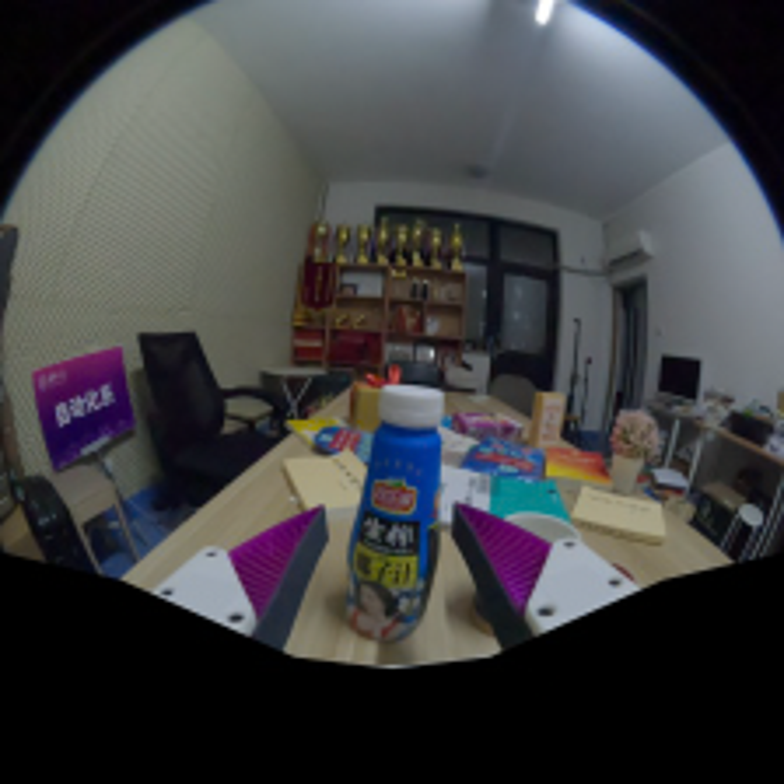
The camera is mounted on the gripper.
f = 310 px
Would a robot that believes the black chair seen at 194,397 is further right than the bottle seen at 397,519 in this view be mistaken? Return JSON.
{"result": "yes"}
Splitting the photo down the middle, which half would be wrong to throw away if the black chair seen at 194,397 is needed, right or left? Return JSON.
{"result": "left"}
Turn the image a quarter turn anticlockwise: which of the bottle seen at 397,519 or the black chair seen at 194,397 is then nearer the left-hand edge? Return JSON.
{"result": "the black chair"}
